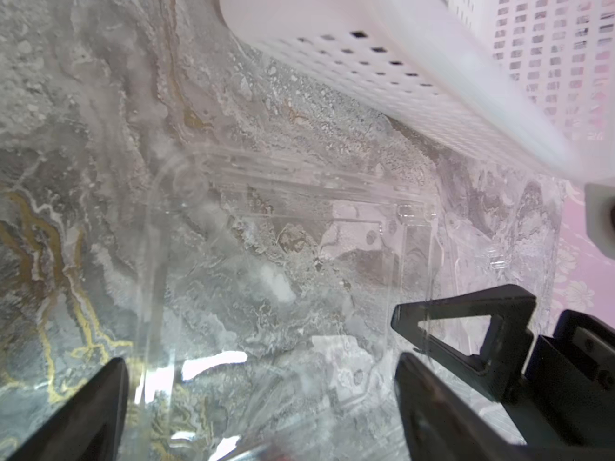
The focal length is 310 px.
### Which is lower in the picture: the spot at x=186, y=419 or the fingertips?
The spot at x=186, y=419 is lower in the picture.

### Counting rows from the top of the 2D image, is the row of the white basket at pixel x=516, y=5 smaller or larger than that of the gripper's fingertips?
The row number is smaller for the white basket at pixel x=516, y=5.

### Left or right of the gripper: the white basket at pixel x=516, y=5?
Confirmed: right.

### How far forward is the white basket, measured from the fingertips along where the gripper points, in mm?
The white basket is 271 mm ahead.

